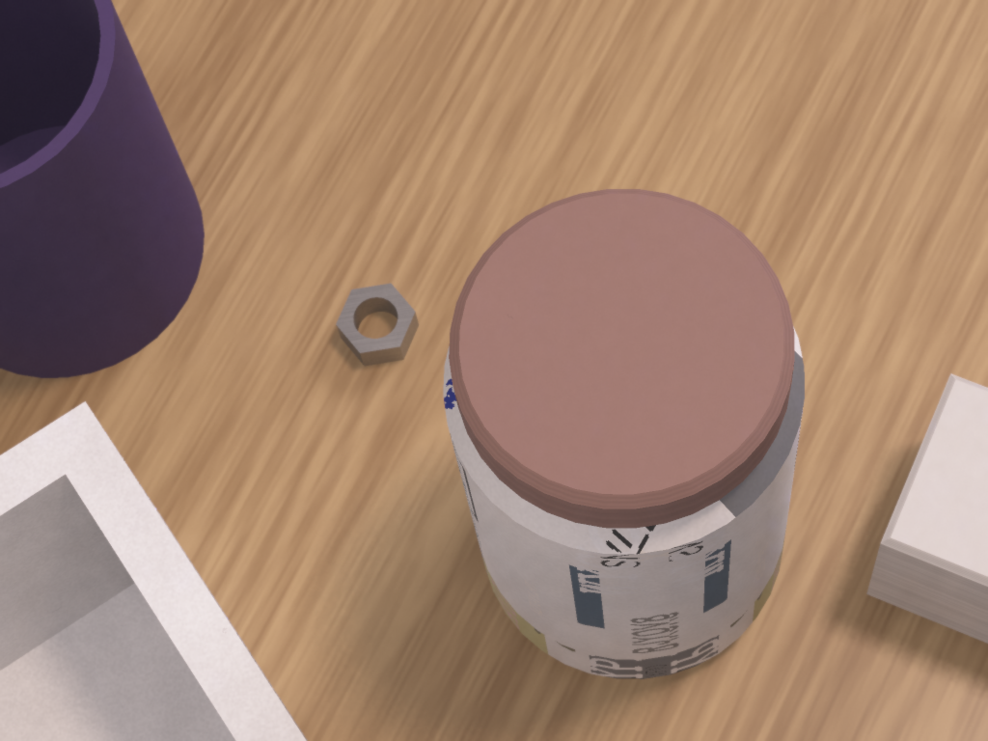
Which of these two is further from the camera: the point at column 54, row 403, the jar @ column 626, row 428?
the point at column 54, row 403
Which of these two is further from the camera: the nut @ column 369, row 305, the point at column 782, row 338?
the nut @ column 369, row 305
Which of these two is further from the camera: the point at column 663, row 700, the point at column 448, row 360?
the point at column 663, row 700
